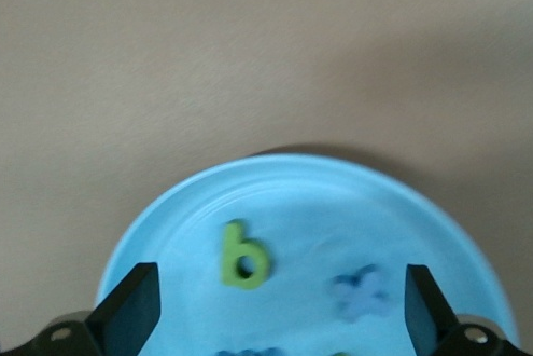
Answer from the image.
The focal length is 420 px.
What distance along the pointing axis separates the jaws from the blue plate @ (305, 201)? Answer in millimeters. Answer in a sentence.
Projected onto the approach axis, the distance from the fingertips to the blue plate @ (305, 201) comes to 42 millimeters.

